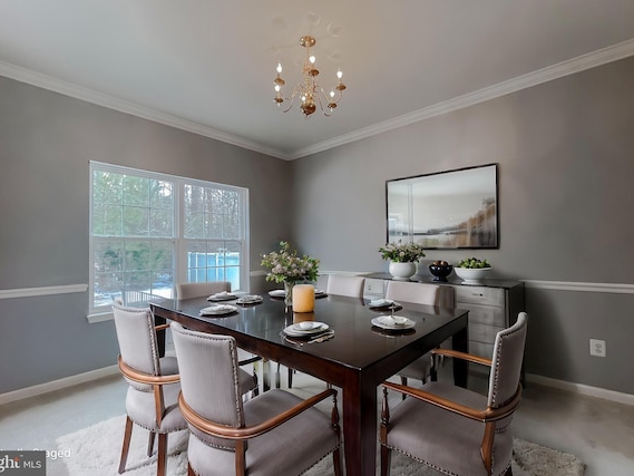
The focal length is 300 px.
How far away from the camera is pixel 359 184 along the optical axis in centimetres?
407

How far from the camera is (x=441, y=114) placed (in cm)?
329

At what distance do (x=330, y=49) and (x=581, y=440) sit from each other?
3.20 meters

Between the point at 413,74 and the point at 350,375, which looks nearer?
the point at 350,375

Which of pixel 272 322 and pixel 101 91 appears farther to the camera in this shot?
pixel 101 91

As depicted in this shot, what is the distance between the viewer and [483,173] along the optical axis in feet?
9.84

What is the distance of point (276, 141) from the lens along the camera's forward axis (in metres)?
4.36

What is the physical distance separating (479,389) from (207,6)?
138 inches

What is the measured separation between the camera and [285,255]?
2.10m

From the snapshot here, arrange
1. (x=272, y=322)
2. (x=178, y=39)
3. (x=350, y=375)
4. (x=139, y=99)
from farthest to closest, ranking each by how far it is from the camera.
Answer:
(x=139, y=99) > (x=178, y=39) > (x=272, y=322) > (x=350, y=375)

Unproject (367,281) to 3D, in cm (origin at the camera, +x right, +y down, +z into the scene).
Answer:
(58, 50, 346)

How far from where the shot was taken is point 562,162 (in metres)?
2.58

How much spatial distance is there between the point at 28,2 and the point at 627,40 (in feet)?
13.7

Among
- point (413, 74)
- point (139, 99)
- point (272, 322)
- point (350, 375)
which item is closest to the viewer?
point (350, 375)

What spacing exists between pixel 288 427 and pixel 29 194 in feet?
9.87

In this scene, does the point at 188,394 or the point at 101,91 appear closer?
the point at 188,394

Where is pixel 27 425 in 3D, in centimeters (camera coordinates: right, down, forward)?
(-206, 133, 221)

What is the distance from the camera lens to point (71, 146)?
9.63 feet

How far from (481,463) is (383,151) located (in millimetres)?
3334

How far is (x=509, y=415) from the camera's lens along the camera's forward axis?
3.95 feet

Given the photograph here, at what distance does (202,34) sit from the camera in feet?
7.18

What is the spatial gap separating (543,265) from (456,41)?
2.05m

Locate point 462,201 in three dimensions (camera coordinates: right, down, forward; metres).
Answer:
(1.54, -0.39, 3.13)
